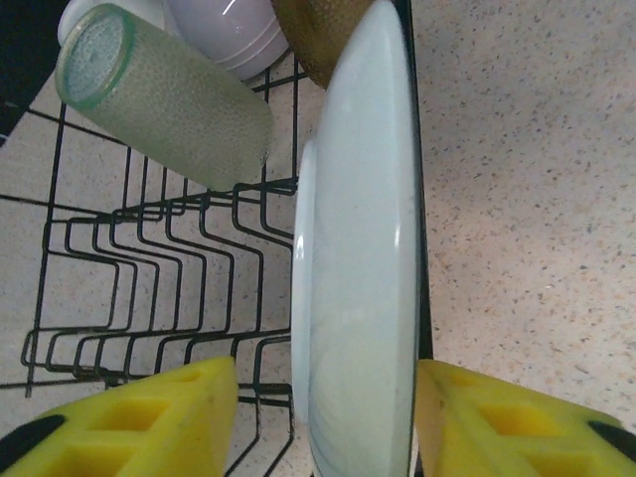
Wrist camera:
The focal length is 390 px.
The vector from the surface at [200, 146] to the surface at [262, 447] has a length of 21 centimeters.
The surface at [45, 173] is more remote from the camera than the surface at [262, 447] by 19 centimeters.
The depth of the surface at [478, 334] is 22 centimeters.
